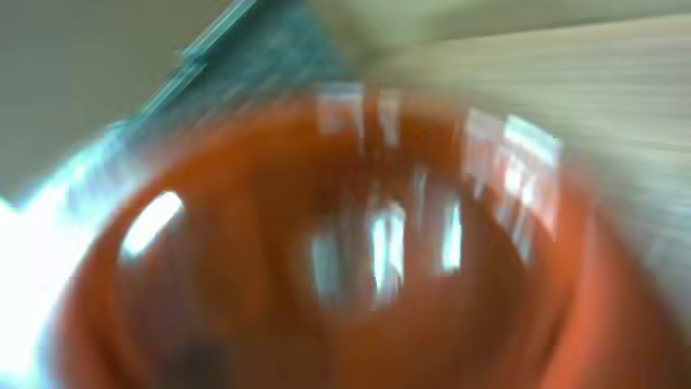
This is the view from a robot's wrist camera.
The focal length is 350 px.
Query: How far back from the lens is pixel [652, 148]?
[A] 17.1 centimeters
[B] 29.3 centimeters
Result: [B]
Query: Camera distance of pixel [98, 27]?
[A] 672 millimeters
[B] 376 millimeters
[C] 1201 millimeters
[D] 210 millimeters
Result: [A]
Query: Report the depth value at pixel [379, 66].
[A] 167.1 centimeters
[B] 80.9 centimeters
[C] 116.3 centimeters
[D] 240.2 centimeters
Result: [B]
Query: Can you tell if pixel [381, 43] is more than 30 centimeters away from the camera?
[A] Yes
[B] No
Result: [A]
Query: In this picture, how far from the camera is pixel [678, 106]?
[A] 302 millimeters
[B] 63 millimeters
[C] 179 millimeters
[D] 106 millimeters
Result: [A]
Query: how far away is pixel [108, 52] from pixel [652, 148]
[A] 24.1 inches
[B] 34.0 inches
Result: [B]
